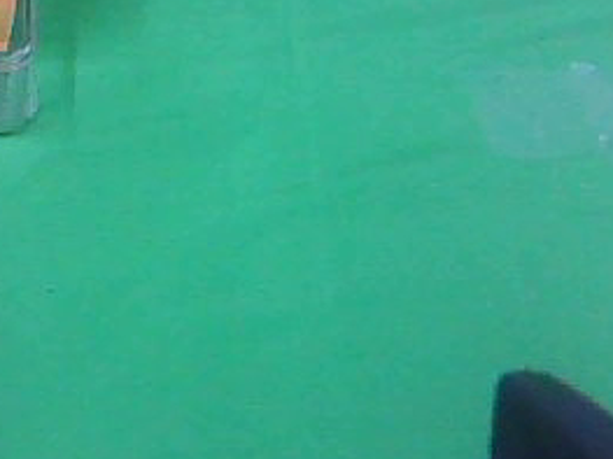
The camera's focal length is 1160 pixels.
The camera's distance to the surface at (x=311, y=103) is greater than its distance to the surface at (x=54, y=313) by 7.6 centimetres.
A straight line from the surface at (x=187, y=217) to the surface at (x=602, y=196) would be 15.9 centimetres long.
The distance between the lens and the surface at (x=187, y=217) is 43.6 centimetres.
